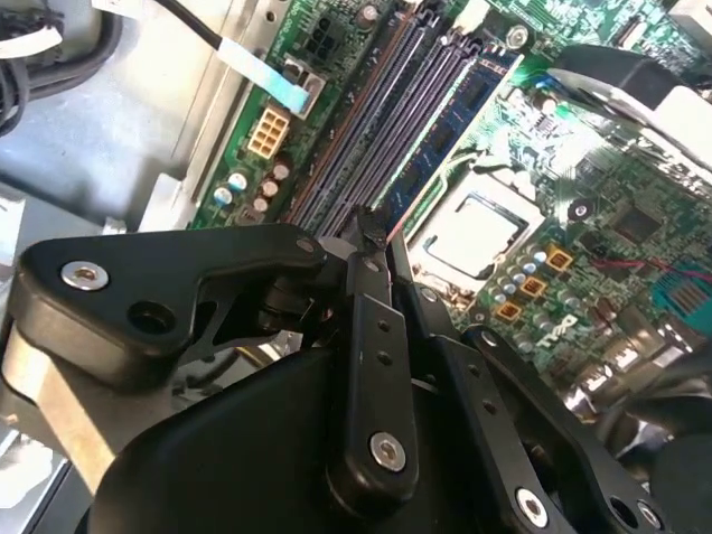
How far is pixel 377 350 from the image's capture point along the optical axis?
0.085 meters

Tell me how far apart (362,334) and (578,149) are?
15.7 centimetres

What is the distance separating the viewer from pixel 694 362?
19.0 centimetres

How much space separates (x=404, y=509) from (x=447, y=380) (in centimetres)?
3.1

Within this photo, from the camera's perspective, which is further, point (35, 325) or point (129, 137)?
point (129, 137)

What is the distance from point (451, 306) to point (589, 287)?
0.074 meters

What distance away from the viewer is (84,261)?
7.2cm

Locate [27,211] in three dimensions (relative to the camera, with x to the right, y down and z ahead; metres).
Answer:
(-0.151, -0.026, 0.201)

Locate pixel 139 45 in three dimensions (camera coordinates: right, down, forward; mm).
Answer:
(-90, -93, 183)

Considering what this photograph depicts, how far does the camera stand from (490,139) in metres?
0.190

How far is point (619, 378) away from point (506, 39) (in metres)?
0.199

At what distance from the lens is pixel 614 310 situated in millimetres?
243

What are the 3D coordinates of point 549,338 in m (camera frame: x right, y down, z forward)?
(0.111, 0.041, 0.253)

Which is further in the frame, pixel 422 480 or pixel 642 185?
pixel 642 185

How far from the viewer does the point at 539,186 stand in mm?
202

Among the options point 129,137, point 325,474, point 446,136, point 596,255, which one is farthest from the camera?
point 596,255

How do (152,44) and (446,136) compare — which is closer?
(446,136)

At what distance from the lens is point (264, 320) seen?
107mm

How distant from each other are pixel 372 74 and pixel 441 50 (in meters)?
0.027

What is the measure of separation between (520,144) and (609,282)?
97 mm

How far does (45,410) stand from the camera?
0.224 ft

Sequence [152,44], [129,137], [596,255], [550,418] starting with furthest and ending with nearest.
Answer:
1. [596,255]
2. [129,137]
3. [152,44]
4. [550,418]

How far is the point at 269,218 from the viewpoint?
0.199 metres
